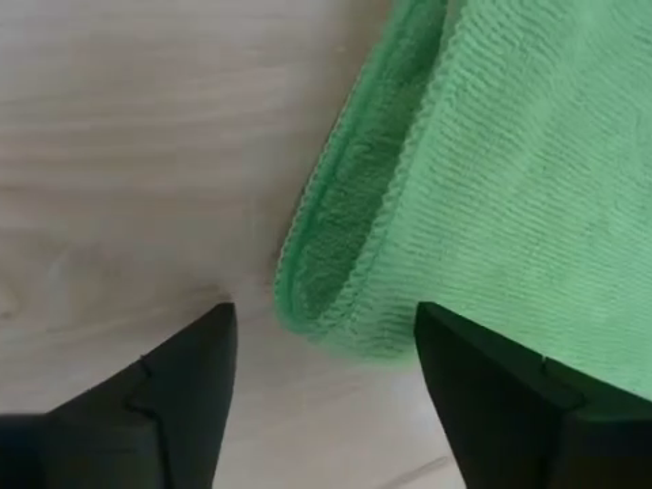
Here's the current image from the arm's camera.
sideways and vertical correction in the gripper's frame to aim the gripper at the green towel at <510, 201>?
2.1 in right; 1.0 in up.

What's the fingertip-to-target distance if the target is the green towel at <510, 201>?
2.5 in.

